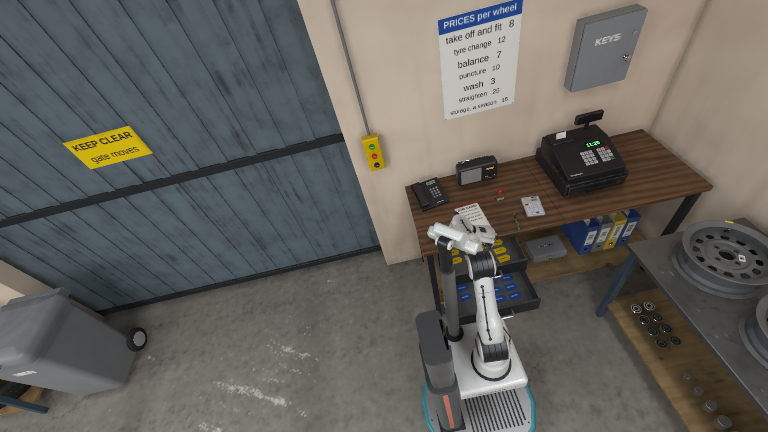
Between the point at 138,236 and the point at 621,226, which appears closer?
the point at 621,226

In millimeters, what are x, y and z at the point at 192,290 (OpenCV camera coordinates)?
(-1797, 699, 3135)

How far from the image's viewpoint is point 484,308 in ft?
4.076

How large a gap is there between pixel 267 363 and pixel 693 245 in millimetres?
2798

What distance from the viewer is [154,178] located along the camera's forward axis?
2235 mm

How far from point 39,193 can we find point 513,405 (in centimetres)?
323.3

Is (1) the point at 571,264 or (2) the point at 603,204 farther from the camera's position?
(1) the point at 571,264

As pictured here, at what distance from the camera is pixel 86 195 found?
7.372 ft

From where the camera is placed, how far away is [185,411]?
8.144ft

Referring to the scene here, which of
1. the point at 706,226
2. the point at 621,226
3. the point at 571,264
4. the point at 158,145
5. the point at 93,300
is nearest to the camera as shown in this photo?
the point at 706,226

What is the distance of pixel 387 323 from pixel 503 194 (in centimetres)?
133.1

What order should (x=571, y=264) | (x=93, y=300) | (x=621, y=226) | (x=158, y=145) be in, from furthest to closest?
(x=93, y=300) > (x=571, y=264) > (x=621, y=226) > (x=158, y=145)

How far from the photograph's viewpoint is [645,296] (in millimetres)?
2186

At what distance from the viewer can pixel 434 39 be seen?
166.8cm

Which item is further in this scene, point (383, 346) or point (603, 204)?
point (383, 346)

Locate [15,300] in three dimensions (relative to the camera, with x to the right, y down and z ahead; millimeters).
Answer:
(-2628, 603, 2382)

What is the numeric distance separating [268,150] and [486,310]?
66.19 inches

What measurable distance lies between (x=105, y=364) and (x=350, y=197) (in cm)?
228.0

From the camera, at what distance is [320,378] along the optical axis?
2.447m

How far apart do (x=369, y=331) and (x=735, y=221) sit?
232.0cm

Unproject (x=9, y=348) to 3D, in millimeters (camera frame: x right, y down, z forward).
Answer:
(-2316, 820, 2066)

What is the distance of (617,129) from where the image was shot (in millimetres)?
2237

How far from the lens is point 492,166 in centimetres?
212.1
